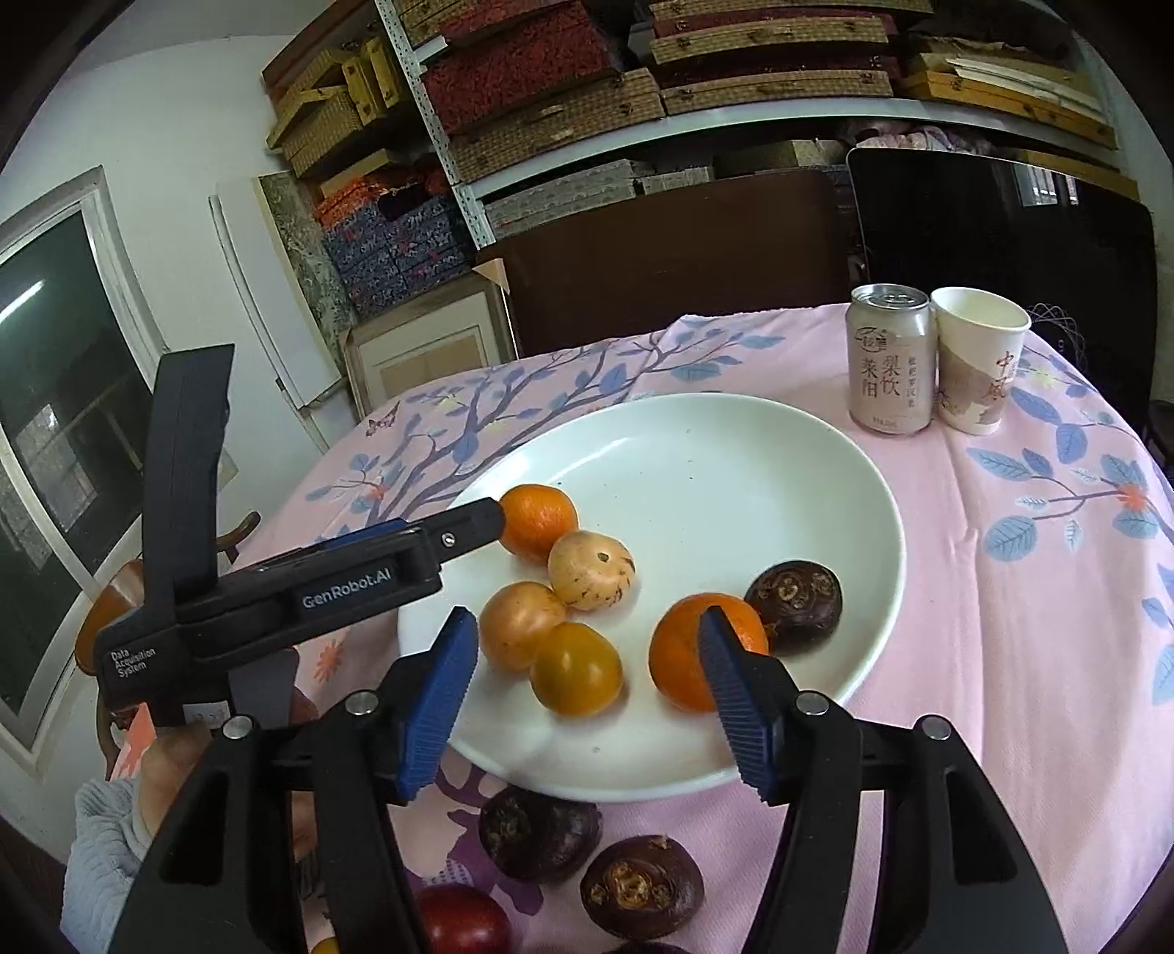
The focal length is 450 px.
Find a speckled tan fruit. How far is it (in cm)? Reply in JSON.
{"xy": [591, 569], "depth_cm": 20.2}
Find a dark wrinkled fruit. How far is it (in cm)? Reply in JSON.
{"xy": [795, 606], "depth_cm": 16.0}
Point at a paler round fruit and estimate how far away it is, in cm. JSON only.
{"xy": [519, 624], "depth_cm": 19.2}
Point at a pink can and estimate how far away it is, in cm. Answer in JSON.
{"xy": [890, 357], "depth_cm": 21.9}
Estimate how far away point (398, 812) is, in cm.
16.4
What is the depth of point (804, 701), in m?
0.07
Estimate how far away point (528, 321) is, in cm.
110.0
